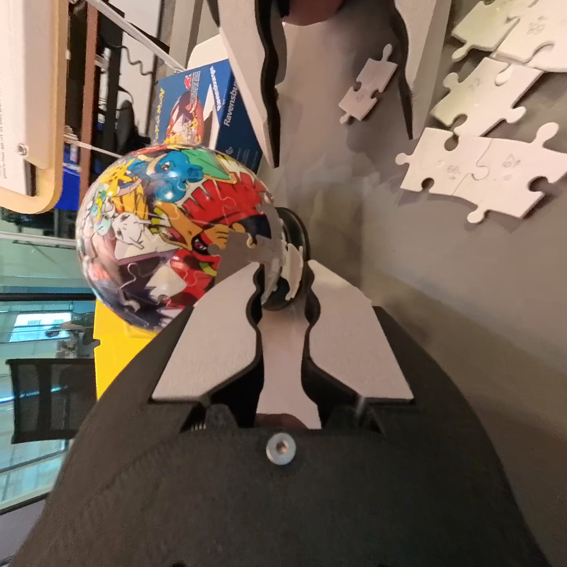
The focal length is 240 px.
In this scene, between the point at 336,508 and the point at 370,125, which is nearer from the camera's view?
the point at 336,508

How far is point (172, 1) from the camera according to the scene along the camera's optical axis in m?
3.001

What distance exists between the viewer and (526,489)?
9.2 cm

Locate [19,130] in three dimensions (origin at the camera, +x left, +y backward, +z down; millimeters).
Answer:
(265, -239, -153)

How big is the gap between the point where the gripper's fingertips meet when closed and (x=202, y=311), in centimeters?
6.4

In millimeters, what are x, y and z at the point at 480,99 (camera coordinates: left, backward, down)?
(-87, -105, -81)

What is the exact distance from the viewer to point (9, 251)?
465.1cm

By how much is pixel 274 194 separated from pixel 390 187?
10.9 centimetres

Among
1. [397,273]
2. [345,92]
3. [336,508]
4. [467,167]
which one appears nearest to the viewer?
[336,508]

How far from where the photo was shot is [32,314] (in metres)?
4.909

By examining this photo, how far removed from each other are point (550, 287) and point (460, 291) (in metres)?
0.028

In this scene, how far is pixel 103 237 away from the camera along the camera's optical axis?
0.108m

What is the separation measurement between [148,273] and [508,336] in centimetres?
15.6

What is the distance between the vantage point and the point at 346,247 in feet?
0.516

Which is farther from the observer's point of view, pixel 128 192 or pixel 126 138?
pixel 126 138

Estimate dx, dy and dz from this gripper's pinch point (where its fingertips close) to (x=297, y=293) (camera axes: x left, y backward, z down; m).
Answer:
(-0.011, -0.046, 0.018)

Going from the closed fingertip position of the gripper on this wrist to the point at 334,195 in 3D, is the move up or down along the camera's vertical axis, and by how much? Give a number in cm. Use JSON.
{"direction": "up", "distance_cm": 5.1}

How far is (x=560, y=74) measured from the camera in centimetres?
8.9

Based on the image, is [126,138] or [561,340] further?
[126,138]

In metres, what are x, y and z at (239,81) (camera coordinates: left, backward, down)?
(0.023, -0.123, -0.104)

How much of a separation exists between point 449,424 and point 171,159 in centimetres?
14.5

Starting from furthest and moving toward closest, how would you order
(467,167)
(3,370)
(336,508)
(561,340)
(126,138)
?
(3,370), (126,138), (467,167), (561,340), (336,508)

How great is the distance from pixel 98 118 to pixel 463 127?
76.14 inches

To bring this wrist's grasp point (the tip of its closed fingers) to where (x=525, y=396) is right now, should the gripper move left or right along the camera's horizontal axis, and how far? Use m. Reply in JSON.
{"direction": "right", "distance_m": 0.094}

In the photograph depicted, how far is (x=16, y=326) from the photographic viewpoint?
186.61 inches

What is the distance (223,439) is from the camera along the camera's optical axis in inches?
1.98

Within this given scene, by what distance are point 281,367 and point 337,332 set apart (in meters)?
0.133
